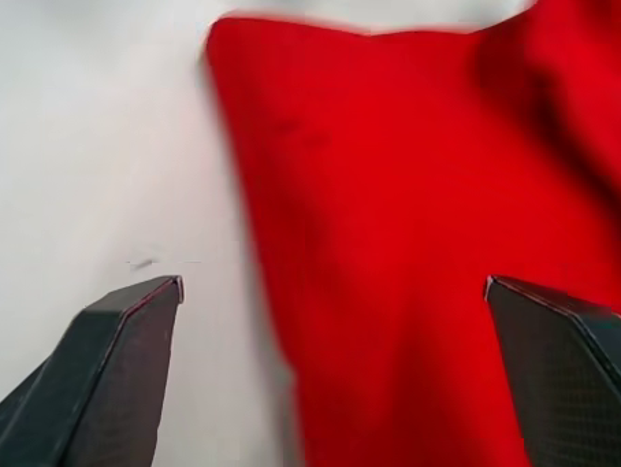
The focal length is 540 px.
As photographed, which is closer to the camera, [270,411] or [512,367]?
[512,367]

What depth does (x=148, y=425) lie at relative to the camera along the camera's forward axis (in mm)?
81

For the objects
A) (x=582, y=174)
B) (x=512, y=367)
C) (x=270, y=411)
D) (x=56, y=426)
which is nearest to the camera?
(x=56, y=426)

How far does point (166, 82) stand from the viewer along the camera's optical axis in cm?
19.1

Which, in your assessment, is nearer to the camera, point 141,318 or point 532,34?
point 141,318

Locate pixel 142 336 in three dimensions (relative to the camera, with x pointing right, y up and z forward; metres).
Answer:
(-0.025, -0.015, 0.080)

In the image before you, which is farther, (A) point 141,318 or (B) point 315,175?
(B) point 315,175

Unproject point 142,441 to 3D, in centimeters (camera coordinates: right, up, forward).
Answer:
(-2.4, -3.0, 7.8)

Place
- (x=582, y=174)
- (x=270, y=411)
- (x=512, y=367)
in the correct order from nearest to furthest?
1. (x=512, y=367)
2. (x=270, y=411)
3. (x=582, y=174)

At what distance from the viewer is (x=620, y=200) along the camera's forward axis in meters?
0.18

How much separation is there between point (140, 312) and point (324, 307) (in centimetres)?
6.9

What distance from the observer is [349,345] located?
134 millimetres

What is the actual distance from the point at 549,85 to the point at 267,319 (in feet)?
0.46

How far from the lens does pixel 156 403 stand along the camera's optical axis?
87 millimetres

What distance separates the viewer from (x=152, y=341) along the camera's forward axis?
8.5cm

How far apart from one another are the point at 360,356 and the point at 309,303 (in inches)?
0.77

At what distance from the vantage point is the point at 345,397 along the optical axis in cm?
12.7

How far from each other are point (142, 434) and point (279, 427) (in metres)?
0.05

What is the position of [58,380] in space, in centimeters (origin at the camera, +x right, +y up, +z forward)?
(-3.0, -1.7, 6.3)

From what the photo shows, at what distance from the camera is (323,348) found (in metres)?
0.13

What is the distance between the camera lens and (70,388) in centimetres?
6.2

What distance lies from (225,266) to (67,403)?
0.297 ft
